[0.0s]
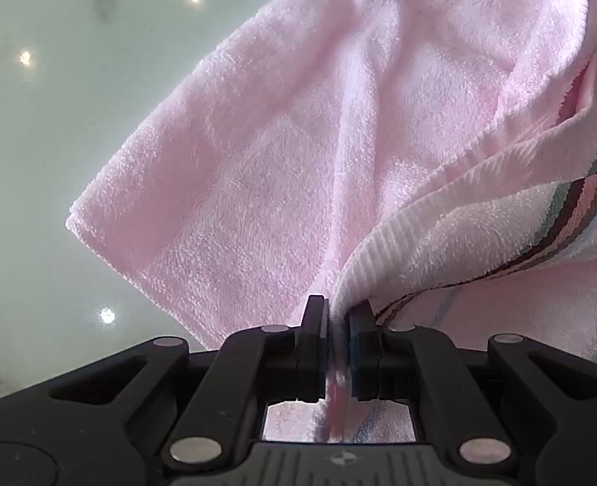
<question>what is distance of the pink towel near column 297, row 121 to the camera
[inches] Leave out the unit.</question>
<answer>9.1</answer>
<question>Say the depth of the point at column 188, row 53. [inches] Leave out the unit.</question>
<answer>9.1</answer>
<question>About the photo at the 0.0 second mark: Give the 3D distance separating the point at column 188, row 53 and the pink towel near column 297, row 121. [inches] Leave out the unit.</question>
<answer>2.6</answer>
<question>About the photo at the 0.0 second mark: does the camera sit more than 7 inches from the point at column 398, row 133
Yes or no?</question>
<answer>yes</answer>
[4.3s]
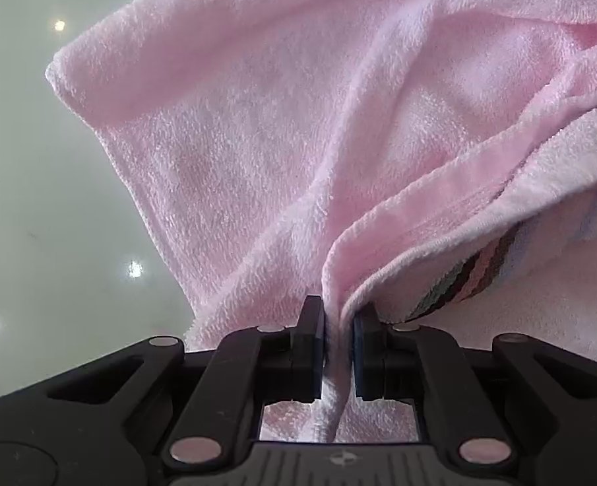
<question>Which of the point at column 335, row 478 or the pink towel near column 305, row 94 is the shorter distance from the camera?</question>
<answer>point at column 335, row 478</answer>
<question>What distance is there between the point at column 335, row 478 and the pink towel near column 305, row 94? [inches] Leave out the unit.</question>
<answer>5.9</answer>
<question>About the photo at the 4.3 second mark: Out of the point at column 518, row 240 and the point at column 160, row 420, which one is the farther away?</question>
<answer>point at column 518, row 240</answer>
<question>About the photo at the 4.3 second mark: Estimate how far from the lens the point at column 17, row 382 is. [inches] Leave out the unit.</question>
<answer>7.4</answer>
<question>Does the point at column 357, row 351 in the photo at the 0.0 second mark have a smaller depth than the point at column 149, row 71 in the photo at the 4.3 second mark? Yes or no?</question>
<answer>yes</answer>
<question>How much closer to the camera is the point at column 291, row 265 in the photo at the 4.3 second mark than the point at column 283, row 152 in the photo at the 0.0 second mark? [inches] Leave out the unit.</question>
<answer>2.4</answer>
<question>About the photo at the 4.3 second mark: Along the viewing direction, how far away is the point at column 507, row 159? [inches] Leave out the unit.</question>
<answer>6.0</answer>
